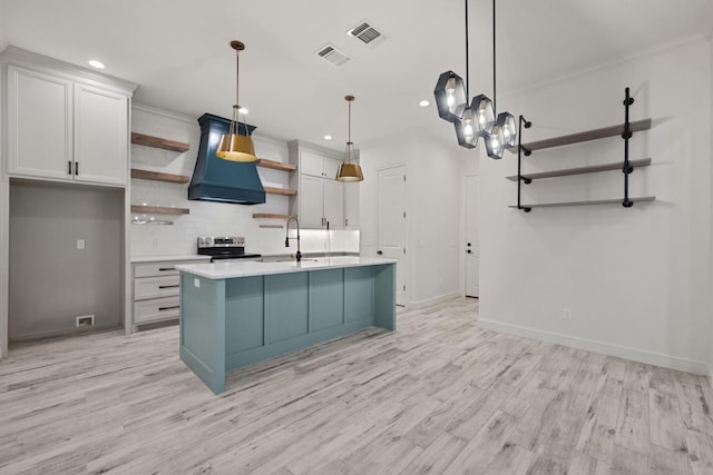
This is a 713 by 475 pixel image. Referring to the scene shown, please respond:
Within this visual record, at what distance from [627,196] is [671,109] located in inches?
34.2

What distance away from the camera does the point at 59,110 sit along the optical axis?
3.48 m

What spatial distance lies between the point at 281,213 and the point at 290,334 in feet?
10.7

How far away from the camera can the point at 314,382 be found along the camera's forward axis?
2.69m

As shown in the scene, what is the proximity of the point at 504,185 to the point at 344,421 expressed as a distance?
131 inches

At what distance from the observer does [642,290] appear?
10.3 ft

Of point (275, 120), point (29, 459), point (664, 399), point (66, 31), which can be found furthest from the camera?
point (275, 120)

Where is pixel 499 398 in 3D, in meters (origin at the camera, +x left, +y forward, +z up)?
(-1.09, 2.43, -1.23)

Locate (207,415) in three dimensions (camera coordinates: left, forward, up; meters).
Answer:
(1.02, 2.20, -1.23)

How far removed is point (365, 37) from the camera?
2945mm

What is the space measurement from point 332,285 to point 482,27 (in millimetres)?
2909

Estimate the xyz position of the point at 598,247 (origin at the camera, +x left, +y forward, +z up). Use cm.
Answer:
(-257, 338, -11)

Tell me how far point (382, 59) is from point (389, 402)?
3.21 metres

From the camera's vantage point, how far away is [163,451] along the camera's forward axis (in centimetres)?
183

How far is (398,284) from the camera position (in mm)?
5637

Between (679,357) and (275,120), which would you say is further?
(275,120)

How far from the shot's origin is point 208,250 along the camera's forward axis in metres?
4.94

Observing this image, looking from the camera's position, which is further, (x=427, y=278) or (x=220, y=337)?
(x=427, y=278)

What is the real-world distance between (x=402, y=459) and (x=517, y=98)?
406 centimetres

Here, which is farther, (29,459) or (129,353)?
(129,353)

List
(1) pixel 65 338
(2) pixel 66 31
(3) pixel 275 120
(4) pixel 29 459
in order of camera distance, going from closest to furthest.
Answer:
(4) pixel 29 459 → (2) pixel 66 31 → (1) pixel 65 338 → (3) pixel 275 120

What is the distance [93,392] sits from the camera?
2520 millimetres

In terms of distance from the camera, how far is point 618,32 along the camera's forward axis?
2.85 meters
